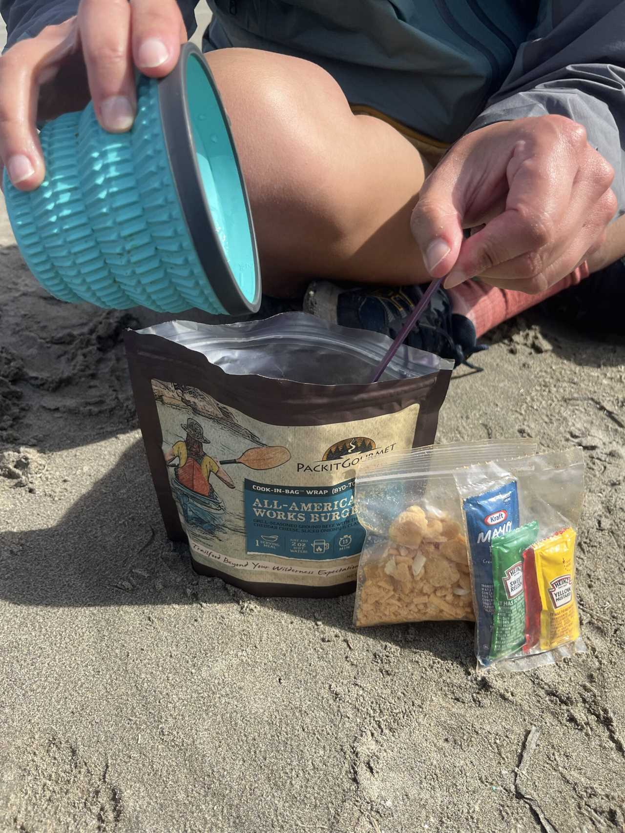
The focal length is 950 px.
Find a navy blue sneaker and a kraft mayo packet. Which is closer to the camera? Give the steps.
Navy blue sneaker: pixel (393, 315), depth ≈ 71.0 cm
Kraft mayo packet: pixel (479, 540), depth ≈ 52.9 cm
Depths: 52.9 < 71.0
Closer to the camera: kraft mayo packet
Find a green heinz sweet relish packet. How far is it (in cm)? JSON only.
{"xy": [510, 591], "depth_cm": 53.2}
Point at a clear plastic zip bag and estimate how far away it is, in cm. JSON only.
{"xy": [523, 557], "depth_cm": 53.5}
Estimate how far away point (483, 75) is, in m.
0.70
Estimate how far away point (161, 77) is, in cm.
44.8
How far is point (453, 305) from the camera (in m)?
0.75
